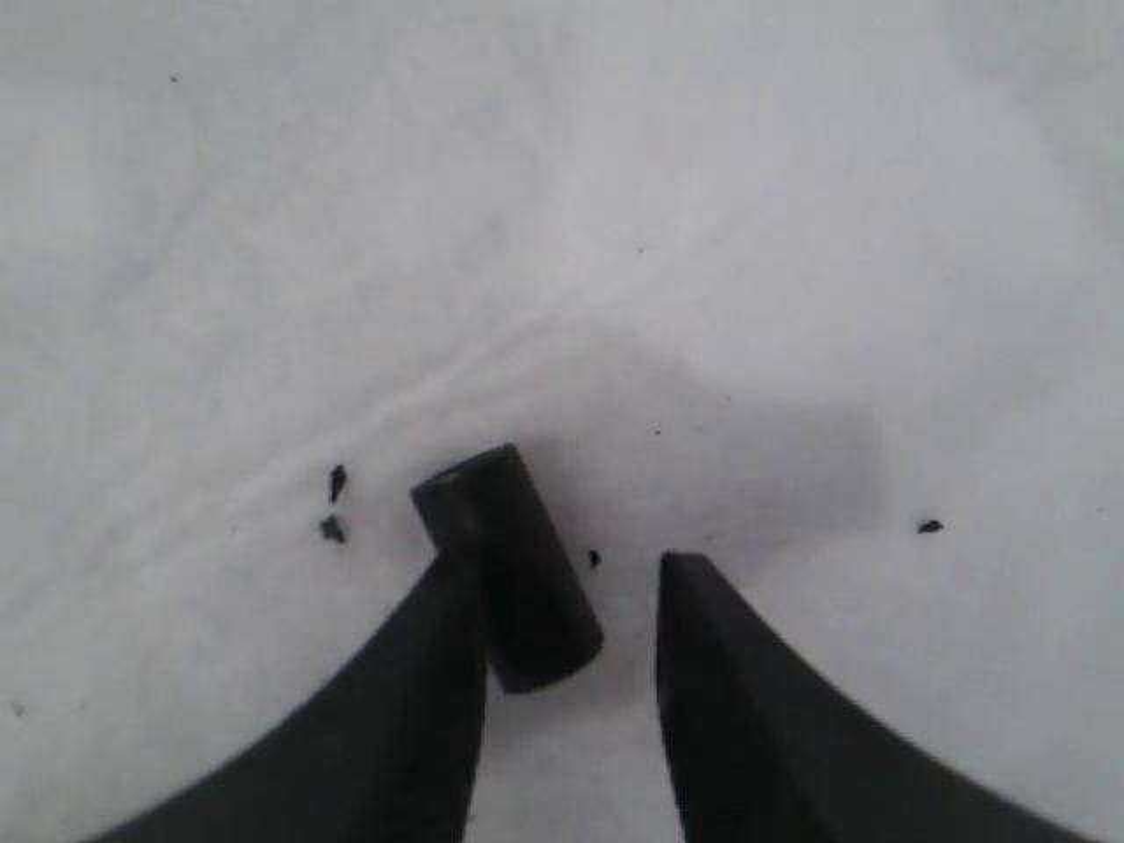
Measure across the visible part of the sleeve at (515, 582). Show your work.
True span ≈ 3.5 cm
Edge pixels: (460, 464), (561, 679)
Apparent span = √((561 - 460)² + (679 - 464)²) = 238 px
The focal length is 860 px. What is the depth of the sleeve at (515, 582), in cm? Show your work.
Distance = focal length · true span / apparent span = 860 · 3.5 / 238 = 12.6 cm
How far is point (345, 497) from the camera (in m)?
0.134
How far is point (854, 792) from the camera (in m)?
0.065
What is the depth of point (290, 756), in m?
0.071
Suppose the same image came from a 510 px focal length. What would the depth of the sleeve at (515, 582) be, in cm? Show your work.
Distance = focal length · true span / apparent span = 510 · 3.5 / 238 = 7.5 cm
